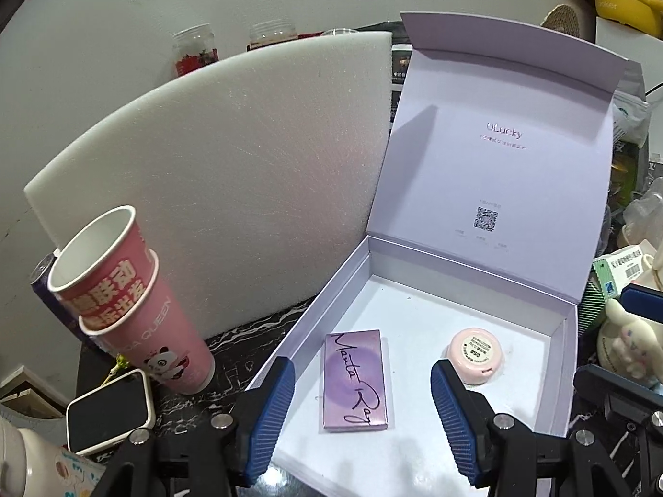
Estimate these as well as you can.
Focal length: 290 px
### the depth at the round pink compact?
23.3cm

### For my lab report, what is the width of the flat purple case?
5.3cm

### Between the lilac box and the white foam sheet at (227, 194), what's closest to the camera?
the white foam sheet

